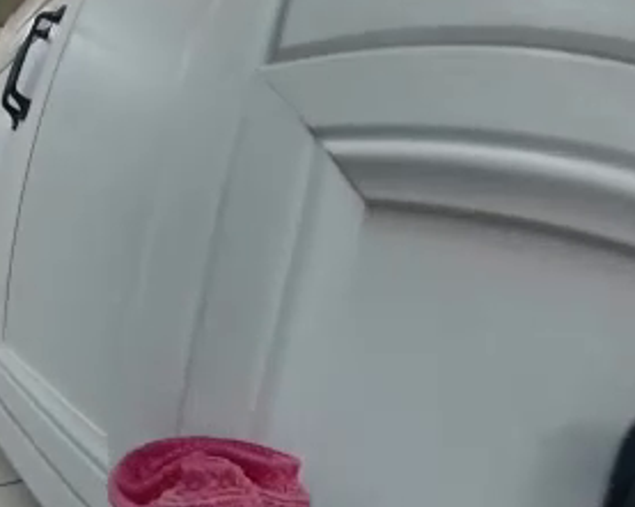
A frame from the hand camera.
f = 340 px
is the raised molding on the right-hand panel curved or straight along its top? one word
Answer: Curved
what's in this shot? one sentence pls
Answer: A tilted close-up of pale grey paneled cabinet fronts with a black handle at the top left, a bunched pink fabric-like item at the bottom, and a dark object at the right edge.
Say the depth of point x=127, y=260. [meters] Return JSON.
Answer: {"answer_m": 0.164}
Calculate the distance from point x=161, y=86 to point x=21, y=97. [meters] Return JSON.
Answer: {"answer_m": 0.236}
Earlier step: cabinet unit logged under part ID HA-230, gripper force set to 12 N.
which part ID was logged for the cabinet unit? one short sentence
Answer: The logged part ID was HA-230.
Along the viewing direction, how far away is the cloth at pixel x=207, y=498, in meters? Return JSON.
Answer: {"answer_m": 0.067}
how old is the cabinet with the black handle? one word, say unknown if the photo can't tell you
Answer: Unknown
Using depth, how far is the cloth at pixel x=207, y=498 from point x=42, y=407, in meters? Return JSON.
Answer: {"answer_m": 0.201}
